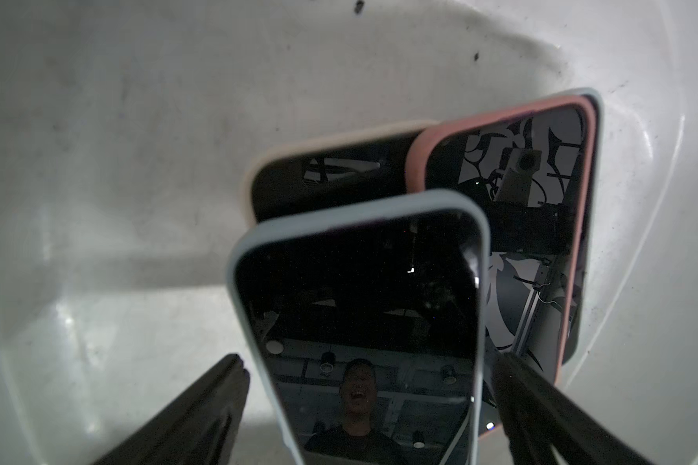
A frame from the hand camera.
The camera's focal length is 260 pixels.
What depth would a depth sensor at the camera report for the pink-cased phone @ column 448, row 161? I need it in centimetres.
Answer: 8.6 centimetres.
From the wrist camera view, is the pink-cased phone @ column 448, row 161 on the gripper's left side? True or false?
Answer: False.
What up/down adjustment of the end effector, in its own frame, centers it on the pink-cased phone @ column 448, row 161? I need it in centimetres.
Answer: Up 6.6 centimetres.
